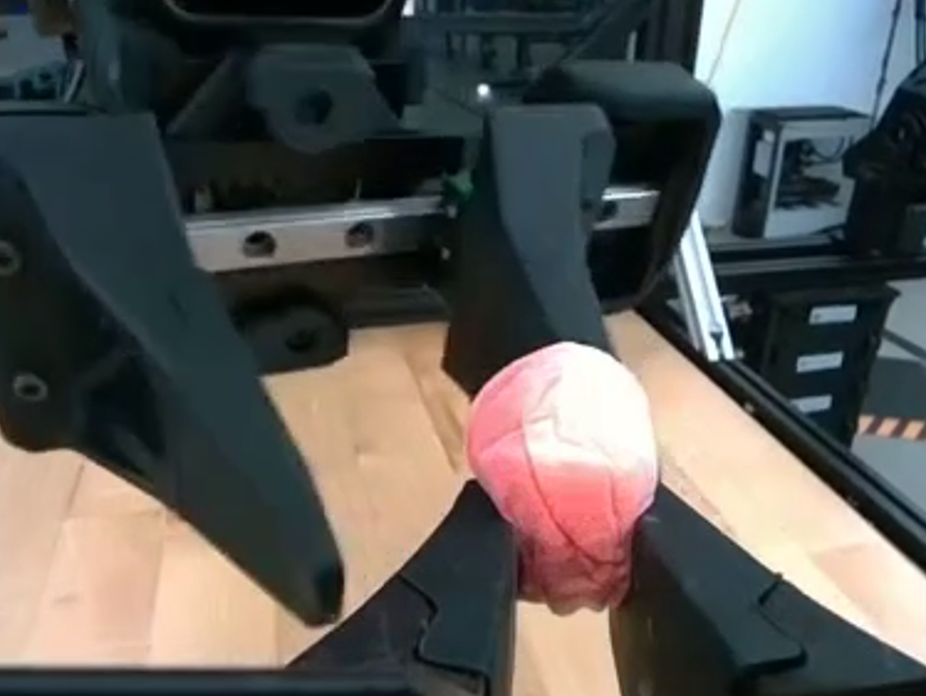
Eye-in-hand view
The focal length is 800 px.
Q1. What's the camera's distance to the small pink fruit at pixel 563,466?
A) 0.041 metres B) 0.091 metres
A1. B

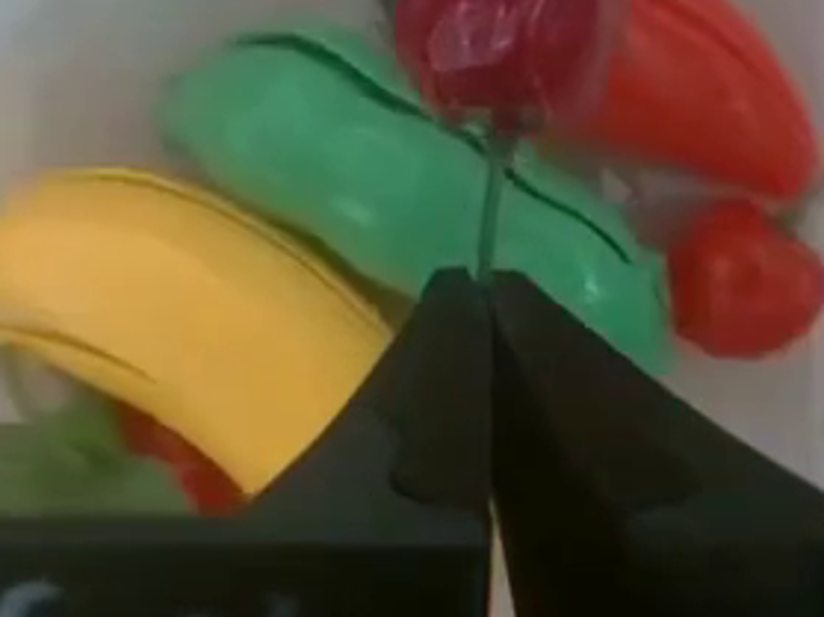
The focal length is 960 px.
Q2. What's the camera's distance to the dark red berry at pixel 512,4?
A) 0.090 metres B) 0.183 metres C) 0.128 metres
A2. C

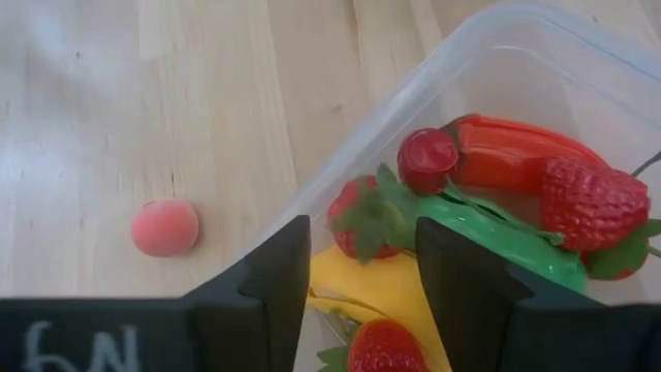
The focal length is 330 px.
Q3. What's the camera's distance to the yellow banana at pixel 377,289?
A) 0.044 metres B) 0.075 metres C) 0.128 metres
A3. C

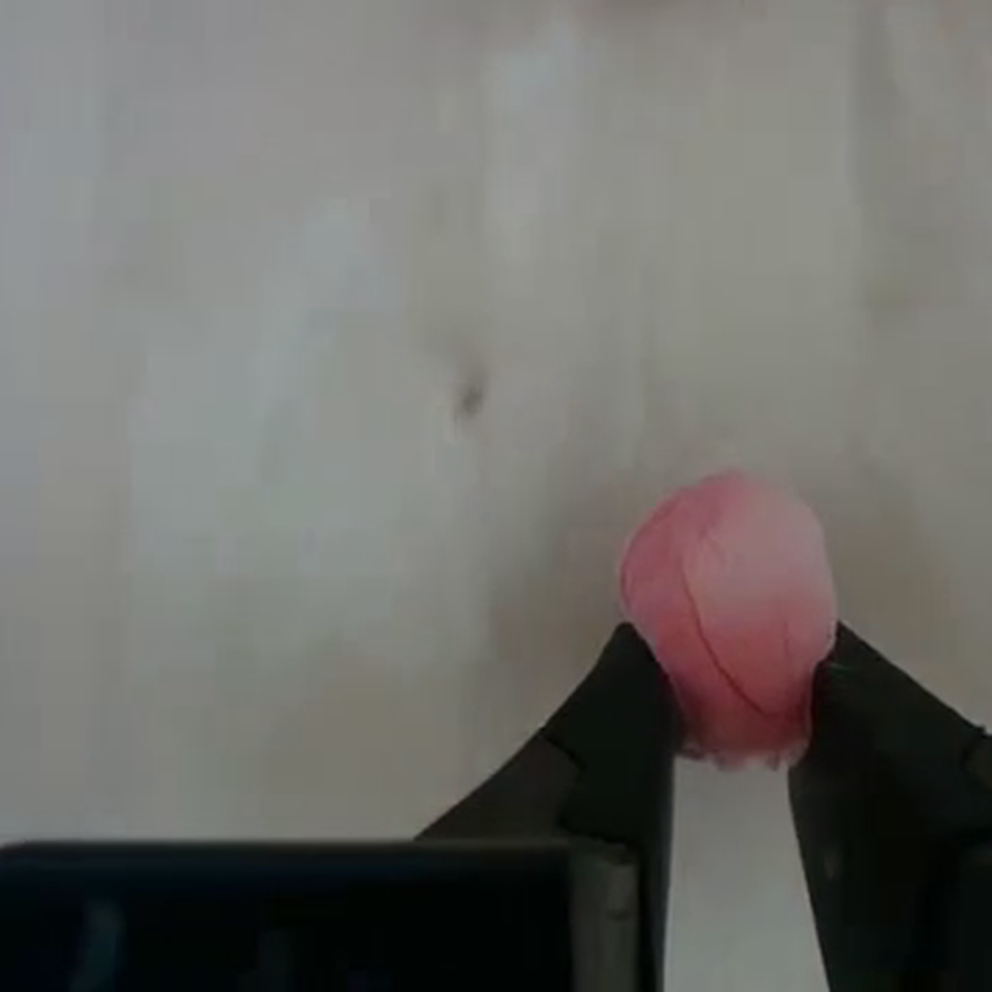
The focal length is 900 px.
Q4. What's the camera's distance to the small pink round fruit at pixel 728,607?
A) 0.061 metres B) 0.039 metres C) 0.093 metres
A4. C

